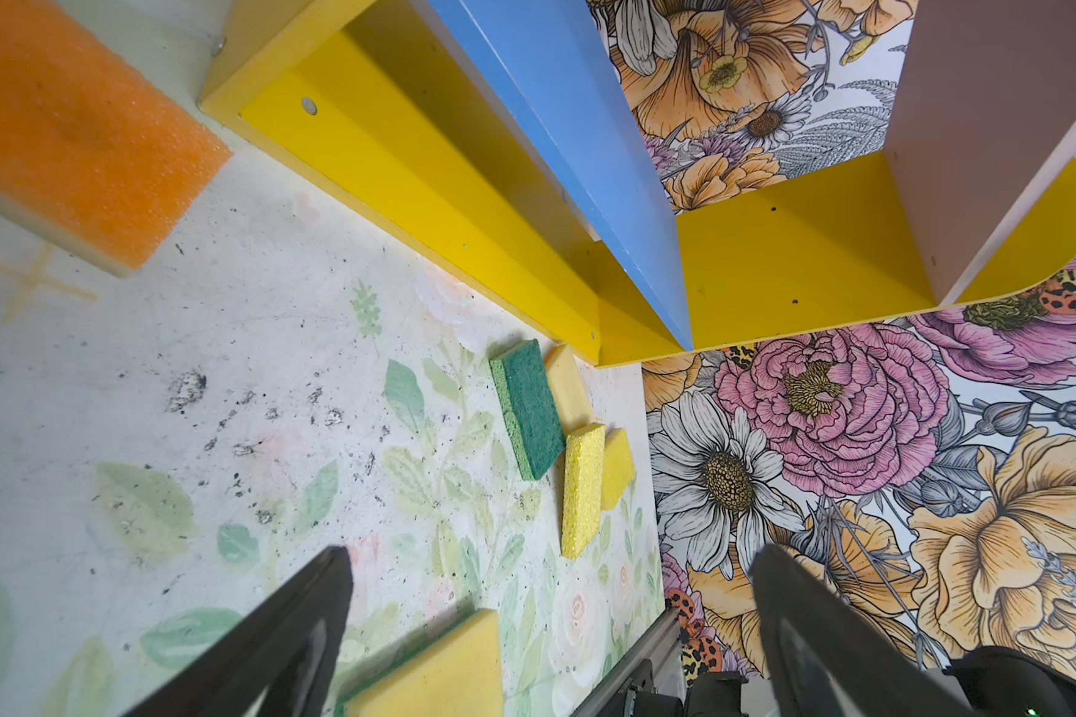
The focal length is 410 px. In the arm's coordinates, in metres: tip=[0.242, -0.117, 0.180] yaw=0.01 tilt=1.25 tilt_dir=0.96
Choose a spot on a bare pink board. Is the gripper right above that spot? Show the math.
Bare pink board: at (1023, 55)
Spot straight below the gripper: (183, 559)
Gap right in the image ≈ 0.189 m
Gap up in the image ≈ 0.251 m
Image right, in the arm's axes = (cos(yaw), sin(yaw)) = (cos(0.01), sin(0.01)) = (1.000, 0.010)
Image up, in the arm's axes = (-sin(yaw), cos(yaw)) = (-0.010, 1.000)
Move = gap right · image right + gap up · image up = 0.189 · (1.000, 0.010) + 0.251 · (-0.010, 1.000) = (0.186, 0.253) m
New position = tip + move = (0.242, -0.117) + (0.186, 0.253) = (0.428, 0.136) m
Distance to move = √(0.186² + 0.253²) = 0.314 m
Lined up (within 0.02 m)? 0.314 ≥ 0.02, so no
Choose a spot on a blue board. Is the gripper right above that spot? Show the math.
Blue board: at (522, 30)
Spot straight below the gripper: (183, 559)
Gap right in the image ≈ 0.014 m
Gap up in the image ≈ 0.223 m
Image right, in the arm's axes = (cos(yaw), sin(yaw)) = (cos(0.01), sin(0.01)) = (1.000, 0.010)
Image up, in the arm's axes = (-sin(yaw), cos(yaw)) = (-0.010, 1.000)
Move = gap right · image right + gap up · image up = 0.014 · (1.000, 0.010) + 0.223 · (-0.010, 1.000) = (0.012, 0.223) m
New position = tip + move = (0.242, -0.117) + (0.012, 0.223) = (0.254, 0.106) m
Distance to move = √(0.012² + 0.223²) = 0.223 m
Lined up (within 0.02 m)? 0.223 ≥ 0.02, so no
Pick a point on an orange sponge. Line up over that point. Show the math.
Orange sponge: at (98, 158)
Spot straight below the gripper: (183, 559)
Gap right in the image ≈ -0.074 m
Gap up in the image ≈ 0.132 m
Image right, in the arm's axes = (cos(yaw), sin(yaw)) = (cos(0.01), sin(0.01)) = (1.000, 0.010)
Image up, in the arm's axes = (-sin(yaw), cos(yaw)) = (-0.010, 1.000)
Move = gap right · image right + gap up · image up = -0.074 · (1.000, 0.010) + 0.132 · (-0.010, 1.000) = (-0.075, 0.131) m
New position = tip + move = (0.242, -0.117) + (-0.075, 0.131) = (0.167, 0.014) m
Distance to move = √((-0.075)² + 0.131²) = 0.151 m
Lined up before the move (within 0.02 m)? 0.151 ≥ 0.02, so no
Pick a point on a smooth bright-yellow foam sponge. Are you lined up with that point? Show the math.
Smooth bright-yellow foam sponge: at (587, 440)
Spot straight below the gripper: (183, 559)
Gap right in the image ≈ 0.320 m
Gap up in the image ≈ 0.094 m
Image right, in the arm's axes = (cos(yaw), sin(yaw)) = (cos(0.01), sin(0.01)) = (1.000, 0.010)
Image up, in the arm's axes = (-sin(yaw), cos(yaw)) = (-0.010, 1.000)
Move = gap right · image right + gap up · image up = 0.320 · (1.000, 0.010) + 0.094 · (-0.010, 1.000) = (0.319, 0.097) m
New position = tip + move = (0.242, -0.117) + (0.319, 0.097) = (0.561, -0.020) m
Distance to move = √(0.319² + 0.097²) = 0.333 m
Lined up (within 0.02 m)? 0.333 ≥ 0.02, so no
